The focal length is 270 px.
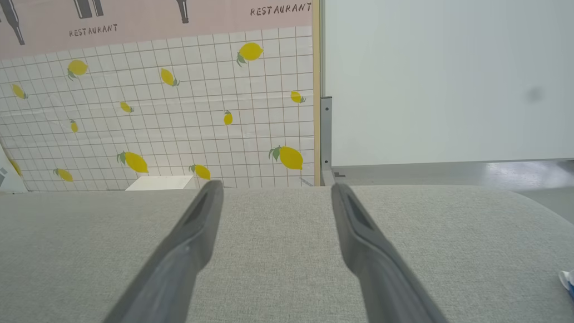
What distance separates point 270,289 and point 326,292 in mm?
54

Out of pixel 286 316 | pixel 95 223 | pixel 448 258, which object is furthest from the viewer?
pixel 95 223

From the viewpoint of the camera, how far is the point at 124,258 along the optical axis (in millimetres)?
309

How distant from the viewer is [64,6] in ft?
2.539

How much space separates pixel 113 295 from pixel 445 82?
110.4cm

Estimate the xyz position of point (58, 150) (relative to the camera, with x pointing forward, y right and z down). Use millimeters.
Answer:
(993, -890, -45)

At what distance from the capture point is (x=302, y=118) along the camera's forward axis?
0.901m

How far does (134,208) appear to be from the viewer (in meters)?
0.420

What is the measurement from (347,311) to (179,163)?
886mm

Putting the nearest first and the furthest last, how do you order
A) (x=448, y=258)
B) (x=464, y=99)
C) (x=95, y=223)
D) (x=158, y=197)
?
(x=448, y=258)
(x=95, y=223)
(x=158, y=197)
(x=464, y=99)

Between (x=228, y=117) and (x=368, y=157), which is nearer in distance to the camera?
(x=228, y=117)

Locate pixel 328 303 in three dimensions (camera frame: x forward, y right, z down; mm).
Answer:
(252, 38, 130)

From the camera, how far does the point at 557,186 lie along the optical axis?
1118 mm

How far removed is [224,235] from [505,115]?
1.134 metres

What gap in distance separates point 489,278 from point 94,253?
1.445 ft

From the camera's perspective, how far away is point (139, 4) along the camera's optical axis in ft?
2.530

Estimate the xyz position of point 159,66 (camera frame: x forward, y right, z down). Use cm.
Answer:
(84.8, -40.6, -30.2)

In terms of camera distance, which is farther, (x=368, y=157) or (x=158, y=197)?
(x=368, y=157)

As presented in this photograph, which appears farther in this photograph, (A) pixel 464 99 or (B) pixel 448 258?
(A) pixel 464 99

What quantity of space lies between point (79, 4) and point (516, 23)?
1365 millimetres

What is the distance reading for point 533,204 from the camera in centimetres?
41.7

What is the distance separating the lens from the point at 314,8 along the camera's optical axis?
2.530ft

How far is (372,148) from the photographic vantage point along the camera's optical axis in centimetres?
110.5
